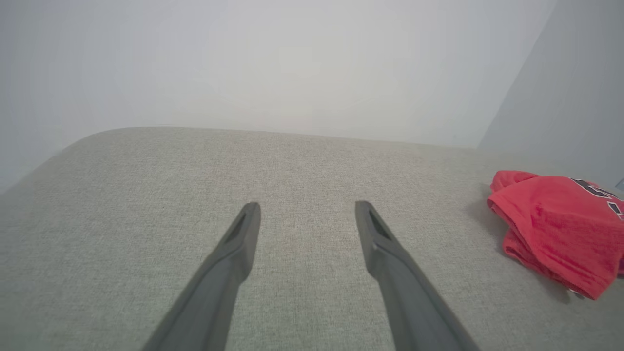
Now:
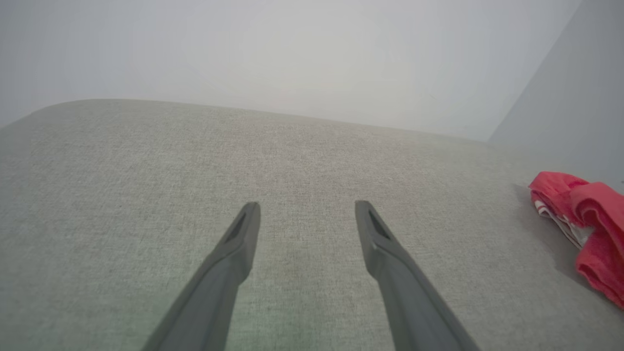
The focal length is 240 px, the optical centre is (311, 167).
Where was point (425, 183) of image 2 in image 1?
[400, 184]
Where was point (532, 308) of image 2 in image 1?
[478, 275]
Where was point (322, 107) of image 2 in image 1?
[321, 125]
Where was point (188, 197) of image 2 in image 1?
[212, 200]
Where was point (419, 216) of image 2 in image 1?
[391, 209]
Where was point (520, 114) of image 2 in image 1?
[506, 121]
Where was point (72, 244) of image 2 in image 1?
[132, 233]
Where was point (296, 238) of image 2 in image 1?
[292, 226]
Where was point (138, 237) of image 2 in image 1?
[178, 227]
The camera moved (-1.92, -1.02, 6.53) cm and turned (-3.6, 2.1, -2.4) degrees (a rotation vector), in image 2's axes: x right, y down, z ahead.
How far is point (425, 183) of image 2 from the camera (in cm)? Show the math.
Same point in image 1: (400, 184)
Lens distortion: small
Without the rotation = (400, 184) rotated by (3.6, -2.1, 2.4) degrees = (389, 172)
Disparity in x = 389 − 425 = -36 px
Pixels from centre = 389 − 311 = 78 px
Depth = (focal length × move right − pixels from centre × move ahead) / disparity = (240 × (-1.92) − 78 × 6.53) / (-36) = (-460.8 − 509.34) / (-36) = -970.14 / (-36) = 26.9 cm
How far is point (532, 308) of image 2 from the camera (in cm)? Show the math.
Same point in image 1: (478, 275)
Lens distortion: too large to triangulate
Estimated depth ≈ 17.0 cm
